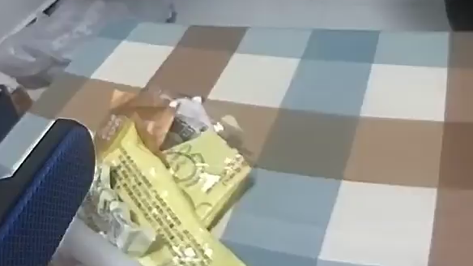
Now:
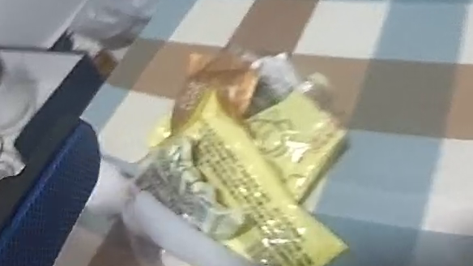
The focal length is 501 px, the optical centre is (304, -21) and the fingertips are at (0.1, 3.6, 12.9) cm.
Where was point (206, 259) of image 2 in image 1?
out of view
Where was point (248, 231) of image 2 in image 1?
[159, 250]
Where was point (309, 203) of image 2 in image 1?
[216, 230]
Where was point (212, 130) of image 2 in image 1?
[130, 158]
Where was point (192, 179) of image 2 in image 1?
[110, 198]
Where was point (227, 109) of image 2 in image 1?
[145, 141]
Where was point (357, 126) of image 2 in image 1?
[263, 165]
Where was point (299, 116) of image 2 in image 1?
[210, 151]
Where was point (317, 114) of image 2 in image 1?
[228, 151]
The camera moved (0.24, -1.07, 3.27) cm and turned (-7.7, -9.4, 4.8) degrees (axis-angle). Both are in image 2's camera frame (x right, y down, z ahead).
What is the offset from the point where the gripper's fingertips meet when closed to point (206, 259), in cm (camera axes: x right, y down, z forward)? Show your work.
In image 1: out of view, so can't triangulate
Depth by eye ≈ 22.1 cm
Right of the camera ≈ -5.0 cm
Down from the camera ≈ 14.1 cm
From the fingertips = (right, down, depth) - fingertips = (-5.0, 14.1, 22.1) - (0.1, 3.6, 12.9) = (-5.1, 10.5, 9.2) cm
If I closed now, would that point be between the fingertips? no
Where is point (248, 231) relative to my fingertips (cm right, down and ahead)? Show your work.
In image 1: (159, 250)
Lens distortion: too large to triangulate
Depth by eye ≈ 23.5 cm
Right of the camera ≈ -2.9 cm
Down from the camera ≈ 13.0 cm
From the fingertips = (right, down, depth) - fingertips = (-2.9, 13.0, 23.5) - (0.1, 3.6, 12.9) = (-3.0, 9.4, 10.6) cm
If I closed now, would that point be between the fingertips? no
